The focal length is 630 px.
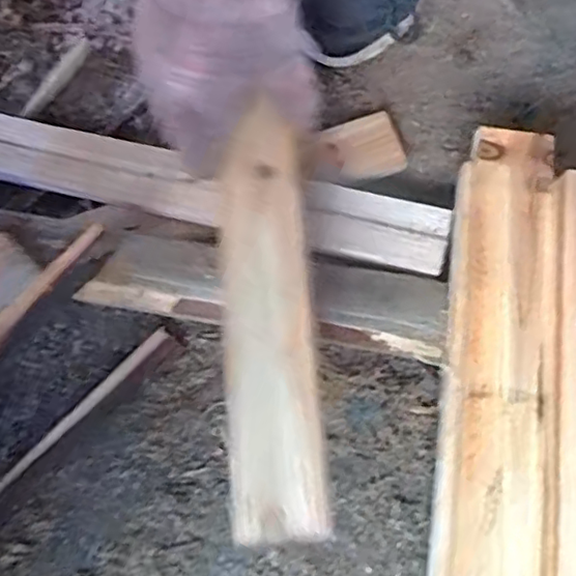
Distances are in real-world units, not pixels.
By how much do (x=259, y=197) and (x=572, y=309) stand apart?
0.688 ft

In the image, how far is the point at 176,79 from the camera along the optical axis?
14.18 inches

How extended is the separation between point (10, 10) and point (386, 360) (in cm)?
47.5

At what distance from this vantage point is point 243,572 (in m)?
0.428

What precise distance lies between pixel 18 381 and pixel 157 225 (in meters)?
0.159

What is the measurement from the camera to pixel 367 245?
0.471m

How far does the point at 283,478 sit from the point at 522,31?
473 millimetres

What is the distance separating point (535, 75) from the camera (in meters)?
0.566

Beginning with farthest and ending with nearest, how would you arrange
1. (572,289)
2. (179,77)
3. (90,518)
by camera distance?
(90,518) > (572,289) > (179,77)

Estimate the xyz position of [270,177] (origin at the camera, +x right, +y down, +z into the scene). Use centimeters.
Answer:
(-1.1, -7.0, 40.1)

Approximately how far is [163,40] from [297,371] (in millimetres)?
203

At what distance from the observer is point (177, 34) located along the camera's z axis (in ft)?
1.156

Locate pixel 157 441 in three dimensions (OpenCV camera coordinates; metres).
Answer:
(-0.096, 0.113, 0.461)

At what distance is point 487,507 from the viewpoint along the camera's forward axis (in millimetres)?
384

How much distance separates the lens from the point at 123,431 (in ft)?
1.517

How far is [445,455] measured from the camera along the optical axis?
40.9 centimetres

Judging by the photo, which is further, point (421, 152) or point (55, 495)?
point (421, 152)

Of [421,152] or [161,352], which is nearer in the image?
[161,352]

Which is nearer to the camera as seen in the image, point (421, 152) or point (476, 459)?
point (476, 459)

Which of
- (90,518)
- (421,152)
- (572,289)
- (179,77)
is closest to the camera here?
(179,77)

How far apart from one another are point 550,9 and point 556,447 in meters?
0.421

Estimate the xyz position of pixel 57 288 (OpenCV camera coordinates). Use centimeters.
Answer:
(-14.7, 0.0, 40.0)

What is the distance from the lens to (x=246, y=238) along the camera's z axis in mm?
389
